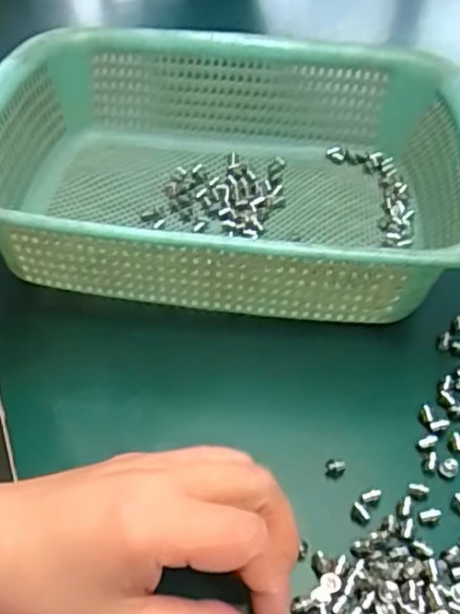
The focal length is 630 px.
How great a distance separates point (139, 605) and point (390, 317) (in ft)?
0.701

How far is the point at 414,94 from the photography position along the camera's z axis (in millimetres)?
447

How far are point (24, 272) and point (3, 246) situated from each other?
2.1 cm

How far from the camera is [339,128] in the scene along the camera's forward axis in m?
0.476

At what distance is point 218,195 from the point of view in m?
0.448

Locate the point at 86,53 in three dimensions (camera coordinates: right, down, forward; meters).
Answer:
(-0.103, -0.181, 0.456)

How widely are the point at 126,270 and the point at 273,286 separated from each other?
7.9 cm

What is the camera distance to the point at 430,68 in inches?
17.17

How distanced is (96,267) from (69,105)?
7.03 inches

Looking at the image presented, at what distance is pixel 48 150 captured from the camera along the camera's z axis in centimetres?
44.7

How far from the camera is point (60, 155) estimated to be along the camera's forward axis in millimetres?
459

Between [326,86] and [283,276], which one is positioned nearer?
[283,276]

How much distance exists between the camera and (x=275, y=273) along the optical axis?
13.01 inches

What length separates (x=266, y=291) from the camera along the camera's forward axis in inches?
13.47

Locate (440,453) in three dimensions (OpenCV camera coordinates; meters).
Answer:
(0.100, 0.071, 0.312)

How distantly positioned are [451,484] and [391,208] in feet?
0.638

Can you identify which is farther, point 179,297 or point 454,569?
point 179,297

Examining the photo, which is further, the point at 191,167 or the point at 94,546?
the point at 191,167

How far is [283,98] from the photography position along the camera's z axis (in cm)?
47.0

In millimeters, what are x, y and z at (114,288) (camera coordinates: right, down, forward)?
(-66, -10, 354)

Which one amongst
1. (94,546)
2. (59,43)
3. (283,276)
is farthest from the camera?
(59,43)

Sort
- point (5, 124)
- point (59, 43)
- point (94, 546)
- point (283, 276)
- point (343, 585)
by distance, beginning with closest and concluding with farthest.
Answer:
point (94, 546)
point (343, 585)
point (283, 276)
point (5, 124)
point (59, 43)

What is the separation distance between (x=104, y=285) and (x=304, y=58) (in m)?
0.220
